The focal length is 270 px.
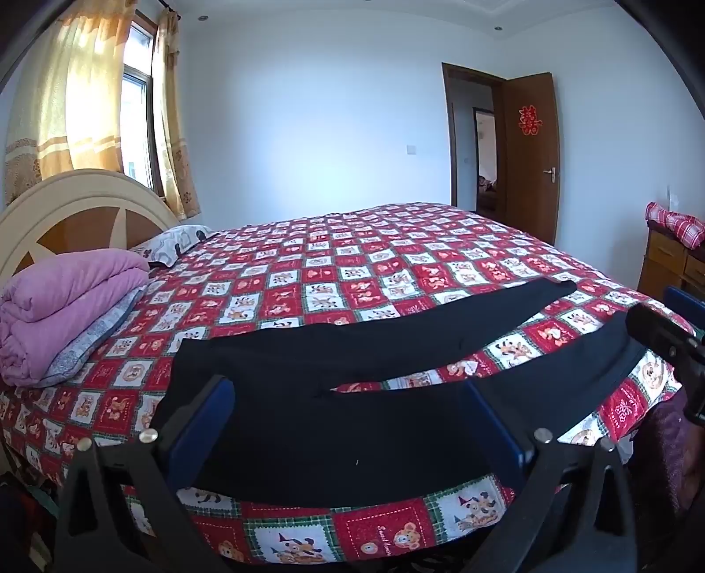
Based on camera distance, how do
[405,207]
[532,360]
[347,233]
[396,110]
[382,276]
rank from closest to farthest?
[532,360] < [382,276] < [347,233] < [405,207] < [396,110]

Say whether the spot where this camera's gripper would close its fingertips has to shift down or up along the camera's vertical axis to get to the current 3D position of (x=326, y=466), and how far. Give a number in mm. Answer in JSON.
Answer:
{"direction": "down", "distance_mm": 138}

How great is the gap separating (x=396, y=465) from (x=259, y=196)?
240.5 cm

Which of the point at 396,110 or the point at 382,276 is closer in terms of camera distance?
the point at 382,276

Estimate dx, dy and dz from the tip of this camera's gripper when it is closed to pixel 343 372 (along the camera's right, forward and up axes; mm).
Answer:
(0, 232, -63)

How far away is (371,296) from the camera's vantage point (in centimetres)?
58.7

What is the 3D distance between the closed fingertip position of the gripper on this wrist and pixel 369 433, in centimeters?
18.2

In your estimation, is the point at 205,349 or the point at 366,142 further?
the point at 366,142

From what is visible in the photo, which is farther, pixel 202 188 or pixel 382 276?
pixel 202 188

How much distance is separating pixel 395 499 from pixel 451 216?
4.080 feet

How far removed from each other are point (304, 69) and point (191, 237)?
6.176 feet

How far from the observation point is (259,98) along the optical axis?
1802 mm

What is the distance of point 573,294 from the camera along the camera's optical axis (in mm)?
455

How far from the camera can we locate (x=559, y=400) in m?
0.25

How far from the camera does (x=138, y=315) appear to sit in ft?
1.92

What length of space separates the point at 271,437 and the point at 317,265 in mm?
554

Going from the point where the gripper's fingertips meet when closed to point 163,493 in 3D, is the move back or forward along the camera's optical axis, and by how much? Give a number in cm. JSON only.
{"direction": "back", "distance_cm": 8.7}

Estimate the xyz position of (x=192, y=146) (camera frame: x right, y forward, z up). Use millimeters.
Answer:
(-1378, 1871, 1406)

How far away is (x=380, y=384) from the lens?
0.35 m

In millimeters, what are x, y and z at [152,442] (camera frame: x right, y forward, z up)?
(-61, 61, -45)

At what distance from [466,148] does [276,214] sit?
133.06 inches

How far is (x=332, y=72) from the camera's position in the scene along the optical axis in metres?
1.78

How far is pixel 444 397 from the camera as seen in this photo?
302 millimetres

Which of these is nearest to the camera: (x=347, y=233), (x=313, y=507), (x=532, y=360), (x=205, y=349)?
(x=313, y=507)

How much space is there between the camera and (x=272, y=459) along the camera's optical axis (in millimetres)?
249

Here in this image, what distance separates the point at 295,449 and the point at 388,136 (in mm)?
2563

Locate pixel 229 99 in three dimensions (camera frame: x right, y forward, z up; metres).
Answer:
(-1.024, 1.745, 1.789)
